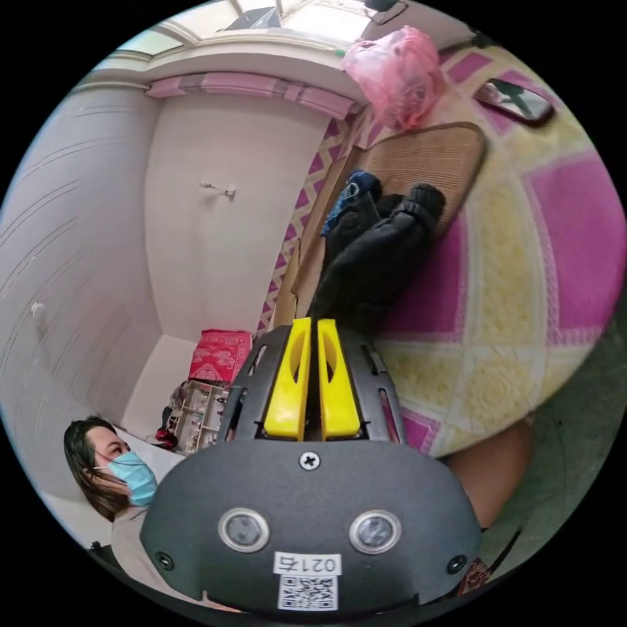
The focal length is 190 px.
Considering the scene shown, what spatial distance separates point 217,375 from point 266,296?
1513mm

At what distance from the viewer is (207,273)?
7.636 feet

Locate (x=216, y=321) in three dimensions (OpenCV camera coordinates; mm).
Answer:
(-1728, -13, 2949)

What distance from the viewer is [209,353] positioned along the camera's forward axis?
2.844 metres

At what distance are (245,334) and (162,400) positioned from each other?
1.946 meters

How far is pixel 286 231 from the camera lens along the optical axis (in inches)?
81.01

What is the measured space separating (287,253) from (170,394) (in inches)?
121.05

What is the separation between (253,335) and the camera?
3.213 meters

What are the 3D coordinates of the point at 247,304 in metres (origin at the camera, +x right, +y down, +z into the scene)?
(-1.084, -0.266, 2.782)

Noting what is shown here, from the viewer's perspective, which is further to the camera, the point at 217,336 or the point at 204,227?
the point at 217,336

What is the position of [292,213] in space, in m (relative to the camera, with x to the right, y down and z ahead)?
(-0.270, -1.231, 1.907)

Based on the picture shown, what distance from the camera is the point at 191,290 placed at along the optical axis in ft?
8.141

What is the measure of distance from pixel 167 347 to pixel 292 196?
348.6 cm

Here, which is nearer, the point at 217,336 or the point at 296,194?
the point at 296,194

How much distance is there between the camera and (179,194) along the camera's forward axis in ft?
4.960

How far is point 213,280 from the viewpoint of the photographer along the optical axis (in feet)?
7.940

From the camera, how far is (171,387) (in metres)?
2.590

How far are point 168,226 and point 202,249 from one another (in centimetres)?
58.8

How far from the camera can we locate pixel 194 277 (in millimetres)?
2338

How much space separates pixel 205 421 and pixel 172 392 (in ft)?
2.727

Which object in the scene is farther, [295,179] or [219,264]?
[219,264]
